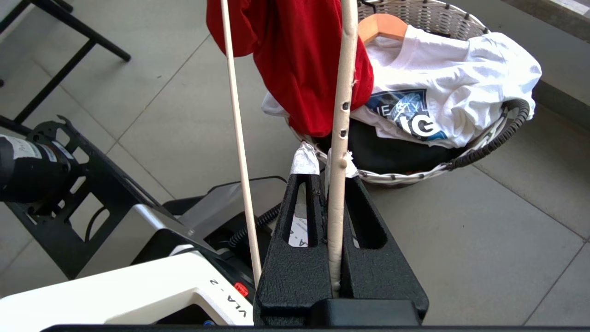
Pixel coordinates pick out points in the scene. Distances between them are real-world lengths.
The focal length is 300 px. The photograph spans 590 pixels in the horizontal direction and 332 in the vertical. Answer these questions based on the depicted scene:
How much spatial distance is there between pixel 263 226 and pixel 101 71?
0.93 metres

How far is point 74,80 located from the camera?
3.565ft

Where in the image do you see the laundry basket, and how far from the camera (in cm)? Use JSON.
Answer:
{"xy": [461, 161], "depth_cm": 44.1}

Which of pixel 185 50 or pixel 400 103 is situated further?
pixel 185 50

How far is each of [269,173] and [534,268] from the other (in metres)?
0.71

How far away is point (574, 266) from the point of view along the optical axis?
69.7cm

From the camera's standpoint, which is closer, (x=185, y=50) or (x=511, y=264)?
(x=511, y=264)

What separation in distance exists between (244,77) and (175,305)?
0.78 meters

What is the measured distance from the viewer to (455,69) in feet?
1.58

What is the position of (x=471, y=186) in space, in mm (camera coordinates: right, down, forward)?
(450, 52, 768)

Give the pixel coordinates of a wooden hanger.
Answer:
[380,28]

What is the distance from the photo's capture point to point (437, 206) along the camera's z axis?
0.77m

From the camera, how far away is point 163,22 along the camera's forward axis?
1.06 m

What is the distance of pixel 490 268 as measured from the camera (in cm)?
72.4

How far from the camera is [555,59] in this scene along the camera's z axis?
2.143 ft

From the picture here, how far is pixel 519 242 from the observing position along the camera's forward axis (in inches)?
28.54

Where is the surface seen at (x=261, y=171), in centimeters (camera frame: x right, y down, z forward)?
(-10.5, 1.5, 89.0)

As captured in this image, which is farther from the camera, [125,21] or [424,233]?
[125,21]

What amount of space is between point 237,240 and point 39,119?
1.01 metres
